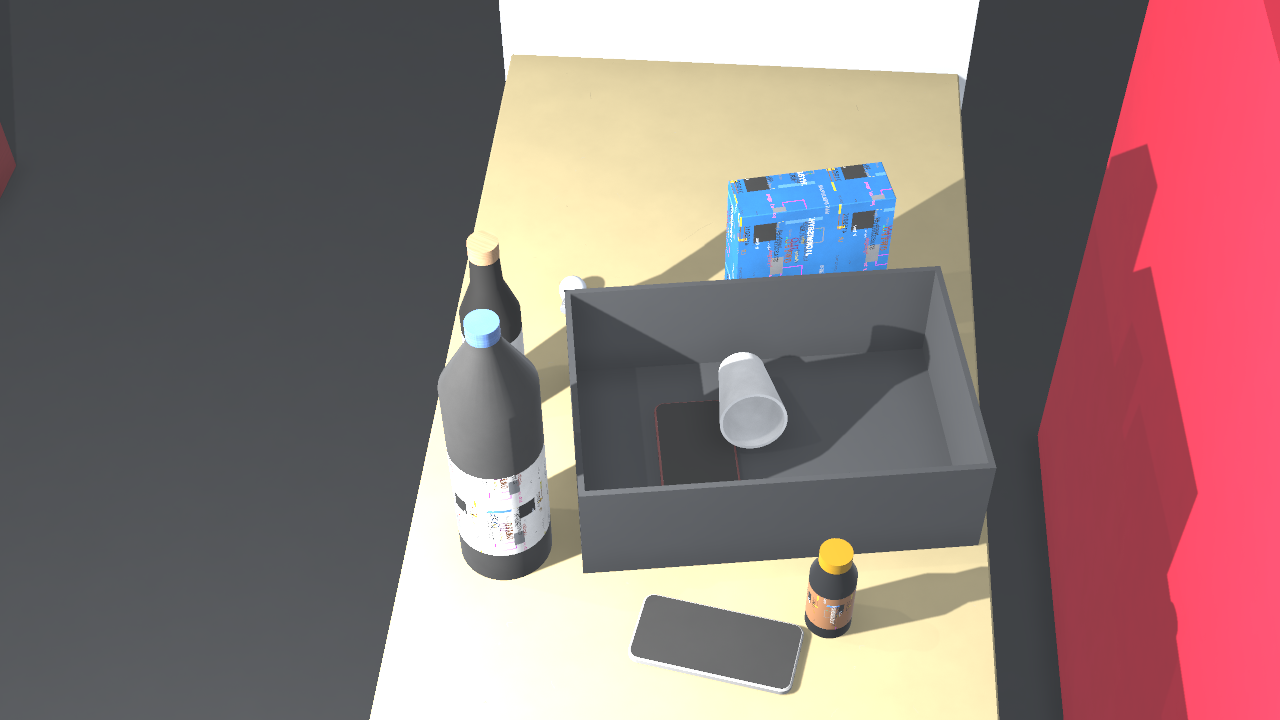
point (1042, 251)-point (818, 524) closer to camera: point (818, 524)
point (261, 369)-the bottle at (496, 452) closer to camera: the bottle at (496, 452)
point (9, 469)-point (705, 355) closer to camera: point (705, 355)
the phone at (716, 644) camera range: 1.57 meters
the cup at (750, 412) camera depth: 1.75 meters
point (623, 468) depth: 1.71 meters
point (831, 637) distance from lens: 1.58 meters
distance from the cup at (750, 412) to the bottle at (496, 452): 0.36 meters
